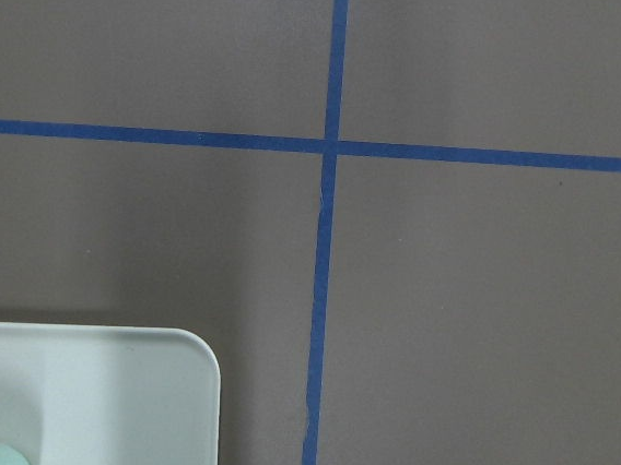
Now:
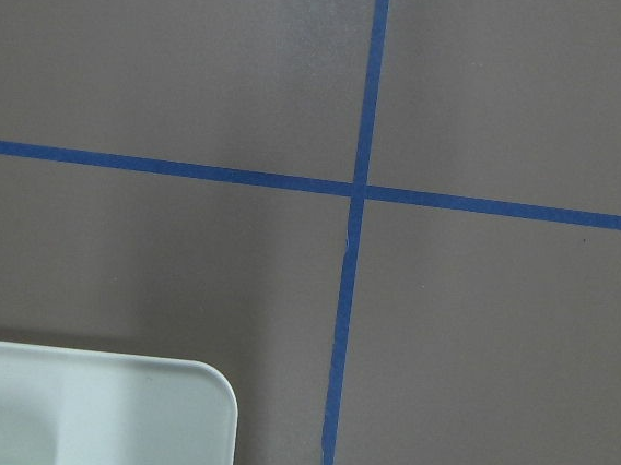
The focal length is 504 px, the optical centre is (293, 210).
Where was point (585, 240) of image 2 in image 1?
[563, 183]
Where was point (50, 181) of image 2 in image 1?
[14, 156]
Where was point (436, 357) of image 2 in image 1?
[417, 310]
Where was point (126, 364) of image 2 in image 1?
[106, 335]
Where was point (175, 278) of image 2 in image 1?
[149, 247]
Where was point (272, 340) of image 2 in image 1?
[252, 302]
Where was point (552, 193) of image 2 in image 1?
[528, 137]
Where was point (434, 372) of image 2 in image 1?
[416, 325]
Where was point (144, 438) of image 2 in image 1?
[130, 407]
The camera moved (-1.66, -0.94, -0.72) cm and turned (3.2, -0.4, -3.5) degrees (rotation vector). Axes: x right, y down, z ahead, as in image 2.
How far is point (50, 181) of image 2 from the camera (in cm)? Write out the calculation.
Match in image 1: (14, 156)
Lens distortion: small
With the camera's turn undone = (14, 156) rotated by (-3.2, 0.4, 3.5) degrees = (23, 168)
Parallax in x = 23 - 50 = -27 px
Pixels from centre = 23 - 293 = -270 px
Depth = (focal length * move right - pixels from centre * move ahead) / parallax = (504 * (-1.66) - (-270) * (-0.72)) / (-27) = (-836.64 - 194.4) / (-27) = -1031.04 / (-27) = 38.2 cm
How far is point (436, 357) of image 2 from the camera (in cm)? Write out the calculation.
Match in image 1: (417, 310)
Lens distortion: small
With the camera's turn undone = (417, 310) rotated by (-3.2, 0.4, 3.5) degrees = (415, 347)
Parallax in x = 415 - 436 = -21 px
Pixels from centre = 415 - 293 = 122 px
Depth = (focal length * move right - pixels from centre * move ahead) / parallax = (504 * (-1.66) - 122 * (-0.72)) / (-21) = (-836.64 - (-87.84)) / (-21) = -748.8 / (-21) = 35.7 cm
